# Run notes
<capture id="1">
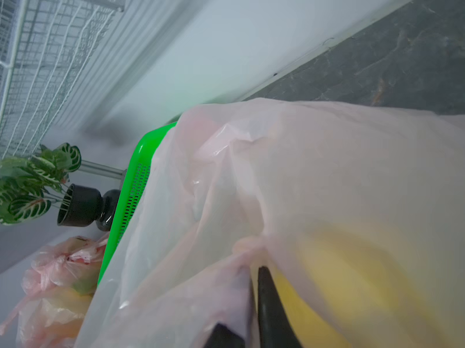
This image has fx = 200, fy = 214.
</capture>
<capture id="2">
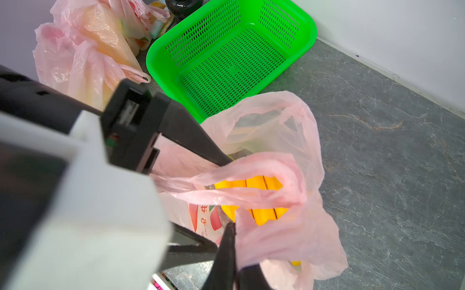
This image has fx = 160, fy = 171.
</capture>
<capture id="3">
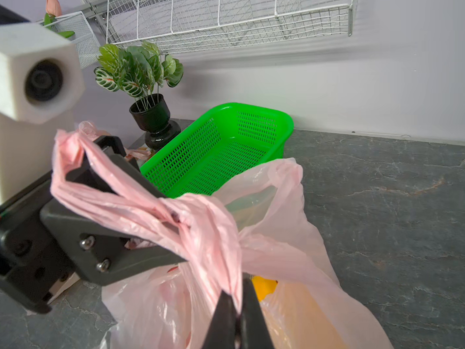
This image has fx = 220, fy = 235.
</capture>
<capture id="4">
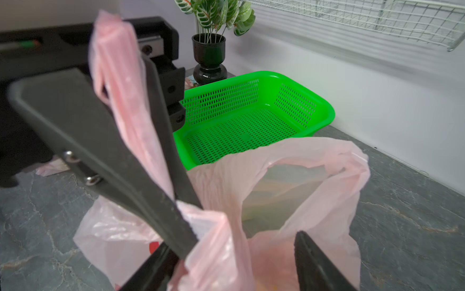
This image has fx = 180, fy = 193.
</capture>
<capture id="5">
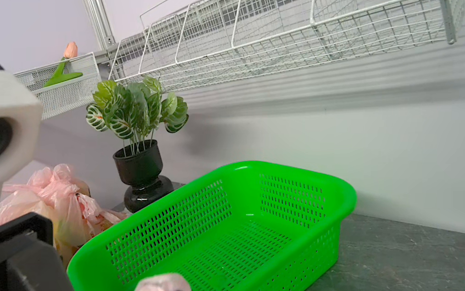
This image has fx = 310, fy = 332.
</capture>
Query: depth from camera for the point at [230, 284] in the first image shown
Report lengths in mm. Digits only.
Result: 86
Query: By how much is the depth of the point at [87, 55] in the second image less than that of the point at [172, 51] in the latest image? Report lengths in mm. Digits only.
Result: 366
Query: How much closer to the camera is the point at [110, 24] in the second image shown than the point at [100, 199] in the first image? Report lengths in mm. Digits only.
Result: 155
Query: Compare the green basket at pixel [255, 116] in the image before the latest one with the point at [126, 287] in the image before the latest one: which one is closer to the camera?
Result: point at [126, 287] in the image before the latest one
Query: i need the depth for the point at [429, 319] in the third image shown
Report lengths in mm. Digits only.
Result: 292
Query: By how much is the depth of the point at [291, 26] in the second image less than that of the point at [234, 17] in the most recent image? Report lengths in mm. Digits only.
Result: 147
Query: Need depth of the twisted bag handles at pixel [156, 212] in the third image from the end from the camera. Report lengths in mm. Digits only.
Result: 97
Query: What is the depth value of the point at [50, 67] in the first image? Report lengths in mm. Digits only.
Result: 221
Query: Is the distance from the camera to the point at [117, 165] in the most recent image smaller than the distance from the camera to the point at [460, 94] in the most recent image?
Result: nope
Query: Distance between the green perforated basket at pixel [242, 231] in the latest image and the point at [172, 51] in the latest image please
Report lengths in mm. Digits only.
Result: 395
